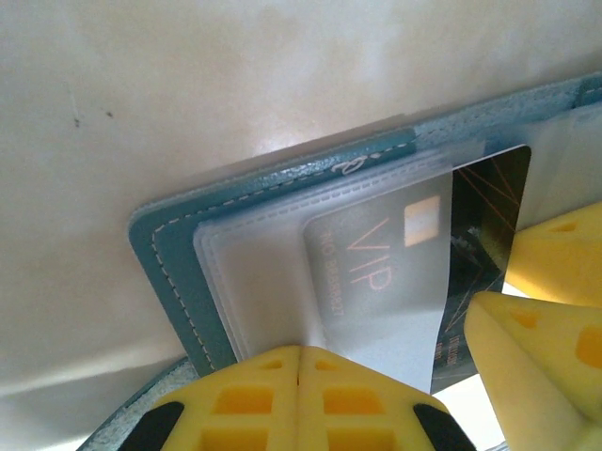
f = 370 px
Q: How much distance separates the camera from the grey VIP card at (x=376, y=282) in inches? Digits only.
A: 3.4
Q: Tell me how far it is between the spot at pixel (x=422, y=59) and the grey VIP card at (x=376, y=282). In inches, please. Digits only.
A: 1.9
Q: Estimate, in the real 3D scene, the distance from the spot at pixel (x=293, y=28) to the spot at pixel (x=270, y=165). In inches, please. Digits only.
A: 0.9
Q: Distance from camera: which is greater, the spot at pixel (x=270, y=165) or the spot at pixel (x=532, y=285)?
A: spot at pixel (x=532, y=285)
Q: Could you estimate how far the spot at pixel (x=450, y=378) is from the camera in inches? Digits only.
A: 4.8
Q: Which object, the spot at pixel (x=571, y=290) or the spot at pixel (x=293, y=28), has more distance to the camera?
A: spot at pixel (x=571, y=290)
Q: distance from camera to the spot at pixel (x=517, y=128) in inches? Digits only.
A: 3.2
